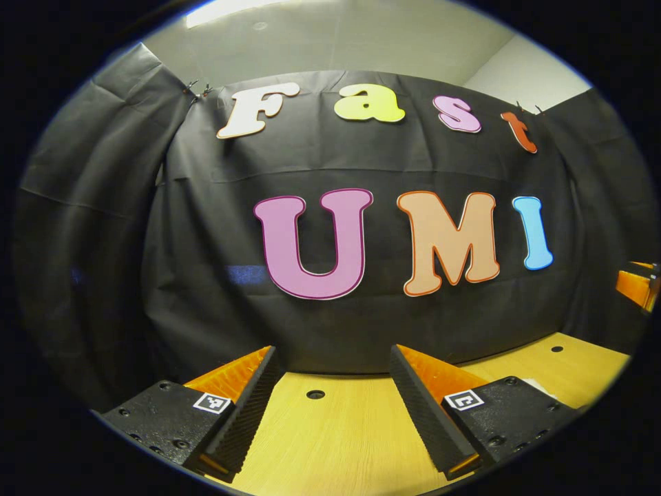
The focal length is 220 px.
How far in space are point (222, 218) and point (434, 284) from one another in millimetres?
606

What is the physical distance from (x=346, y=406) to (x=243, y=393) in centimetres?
53.6

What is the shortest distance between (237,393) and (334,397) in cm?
57.7

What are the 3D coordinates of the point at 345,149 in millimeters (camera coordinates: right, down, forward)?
(40, -308, 555)

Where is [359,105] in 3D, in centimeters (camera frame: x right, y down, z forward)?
(8.9, -51.9, 56.6)

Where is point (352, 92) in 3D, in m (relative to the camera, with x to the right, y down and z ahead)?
(0.072, -0.598, 0.568)

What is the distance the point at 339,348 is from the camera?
56.3cm

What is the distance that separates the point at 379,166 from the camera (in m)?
0.550

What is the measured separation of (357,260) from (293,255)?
160 millimetres

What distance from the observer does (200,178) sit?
54.0cm

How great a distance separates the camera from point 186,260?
21.43 inches

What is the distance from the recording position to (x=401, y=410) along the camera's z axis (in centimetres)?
37.5

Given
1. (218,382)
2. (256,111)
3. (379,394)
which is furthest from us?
(256,111)

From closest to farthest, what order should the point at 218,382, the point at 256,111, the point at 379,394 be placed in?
the point at 218,382
the point at 379,394
the point at 256,111

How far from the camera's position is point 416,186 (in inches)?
21.49

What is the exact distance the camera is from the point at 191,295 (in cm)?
54.7

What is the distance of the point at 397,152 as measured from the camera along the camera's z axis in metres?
0.555

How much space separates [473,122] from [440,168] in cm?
34.1

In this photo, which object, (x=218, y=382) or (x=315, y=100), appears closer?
(x=218, y=382)

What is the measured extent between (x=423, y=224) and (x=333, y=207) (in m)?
0.238

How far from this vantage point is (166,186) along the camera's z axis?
51.7cm

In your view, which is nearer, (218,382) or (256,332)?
(218,382)

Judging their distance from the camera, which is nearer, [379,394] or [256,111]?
[379,394]
